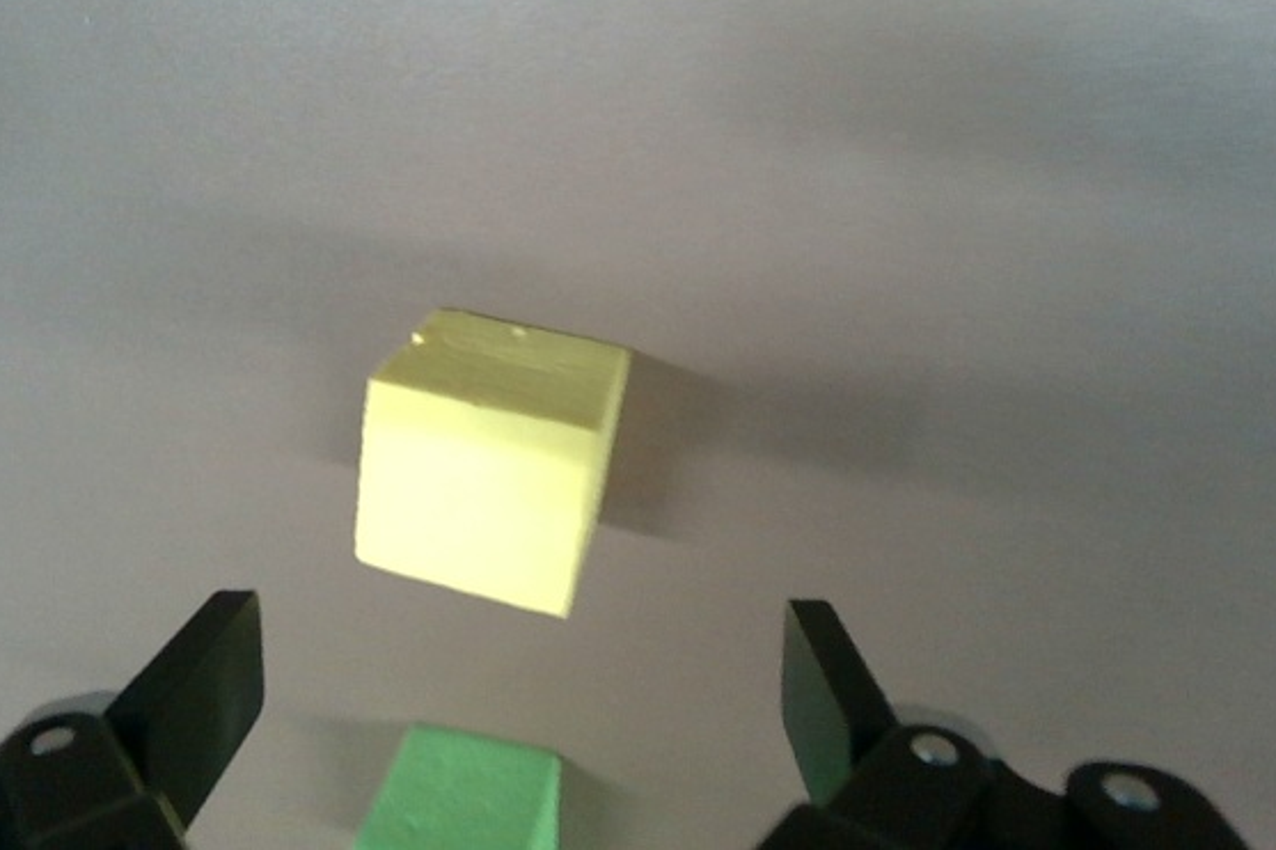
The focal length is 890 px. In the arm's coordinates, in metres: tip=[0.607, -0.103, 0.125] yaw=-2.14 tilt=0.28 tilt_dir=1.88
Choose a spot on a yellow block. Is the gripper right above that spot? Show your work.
Yellow block: at (493, 463)
Going straight down, the gripper lands at: (588, 469)
Error right in the picture ≈ -0.026 m
Error up in the picture ≈ 0.000 m
Picture right, in the arm's axes = (cos(yaw), sin(yaw)) = (cos(-2.14), sin(-2.14)) = (-0.539, -0.842)
Picture up, in the arm's axes = (-sin(yaw), cos(yaw)) = (0.842, -0.539)
Move = error right * picture right + error up * picture up = -0.026 * (-0.539, -0.842) + 0.000 * (0.842, -0.539) = (0.014, 0.022) m
New position = tip + move = (0.607, -0.103) + (0.014, 0.022) = (0.621, -0.081) m
Length of the move = sqrt(0.014^2 + 0.022^2) = 0.026 m
Lined up (within 0.02 m)? 0.026 >= 0.02, so no
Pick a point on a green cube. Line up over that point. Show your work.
Green cube: at (461, 793)
Going straight down, the gripper lands at: (588, 469)
Error right in the picture ≈ -0.056 m
Error up in the picture ≈ -0.154 m
Picture right, in the arm's axes = (cos(yaw), sin(yaw)) = (cos(-2.14), sin(-2.14)) = (-0.539, -0.842)
Picture up, in the arm's axes = (-sin(yaw), cos(yaw)) = (0.842, -0.539)
Move = error right * picture right + error up * picture up = -0.056 * (-0.539, -0.842) + (-0.154) * (0.842, -0.539) = (-0.099, 0.130) m
New position = tip + move = (0.607, -0.103) + (-0.099, 0.130) = (0.508, 0.027) m
Length of the move = sqrt((-0.099)^2 + 0.130^2) = 0.163 m
Lined up before moving (within 0.02 m)? 0.163 >= 0.02, so no
